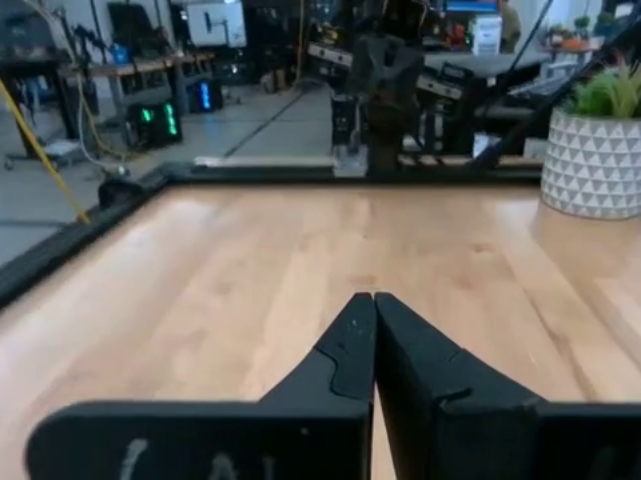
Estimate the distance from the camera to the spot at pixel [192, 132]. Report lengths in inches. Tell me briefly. About 211.2 in from the camera.
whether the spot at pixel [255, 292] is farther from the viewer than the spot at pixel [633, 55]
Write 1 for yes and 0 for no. 0
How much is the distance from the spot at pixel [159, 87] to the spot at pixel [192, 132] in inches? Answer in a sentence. My estimate is 29.7 in.
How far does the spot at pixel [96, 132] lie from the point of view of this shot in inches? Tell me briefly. Estimated at 182.5 in.
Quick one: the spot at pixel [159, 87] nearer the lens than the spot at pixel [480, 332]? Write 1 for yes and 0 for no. 0
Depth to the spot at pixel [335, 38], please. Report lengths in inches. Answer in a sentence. I'd estimate 18.2 in.
